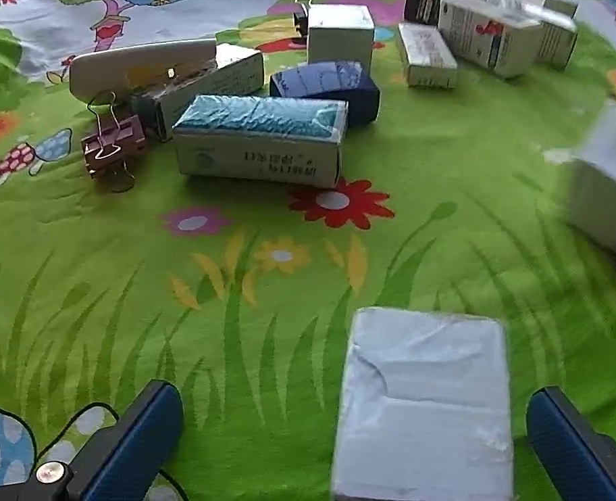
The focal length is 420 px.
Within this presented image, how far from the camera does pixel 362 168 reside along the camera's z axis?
0.606ft

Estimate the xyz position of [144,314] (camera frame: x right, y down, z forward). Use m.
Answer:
(-0.058, 0.022, 0.137)

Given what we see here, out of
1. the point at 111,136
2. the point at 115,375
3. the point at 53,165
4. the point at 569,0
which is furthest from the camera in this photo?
the point at 569,0

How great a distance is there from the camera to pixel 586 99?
245mm

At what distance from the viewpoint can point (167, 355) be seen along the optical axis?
0.127 meters

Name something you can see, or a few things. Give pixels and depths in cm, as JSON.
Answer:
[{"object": "white cube box", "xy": [341, 32], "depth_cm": 22.6}, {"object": "teal-topped box", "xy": [260, 143], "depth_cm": 16.3}, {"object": "white stapler", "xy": [138, 65], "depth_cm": 18.7}, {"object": "pale blue box", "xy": [425, 420], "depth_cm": 7.8}, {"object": "binder clip", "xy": [111, 143], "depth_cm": 17.6}, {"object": "navy box", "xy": [324, 86], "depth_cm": 19.1}]

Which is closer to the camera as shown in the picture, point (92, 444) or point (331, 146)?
point (92, 444)

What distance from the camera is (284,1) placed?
1.166 ft

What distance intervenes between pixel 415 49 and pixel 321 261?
17.8 centimetres

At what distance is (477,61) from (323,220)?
0.195 meters

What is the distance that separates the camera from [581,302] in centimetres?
13.3

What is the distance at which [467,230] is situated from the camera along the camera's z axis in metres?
0.158

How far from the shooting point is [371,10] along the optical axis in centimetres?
33.7

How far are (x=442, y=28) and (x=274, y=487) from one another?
308 millimetres

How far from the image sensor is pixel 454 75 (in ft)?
0.756

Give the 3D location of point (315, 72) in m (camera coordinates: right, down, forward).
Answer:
(0.002, -0.091, 0.199)

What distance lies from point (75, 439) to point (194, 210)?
10.1 centimetres

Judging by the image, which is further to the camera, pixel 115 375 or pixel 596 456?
pixel 115 375
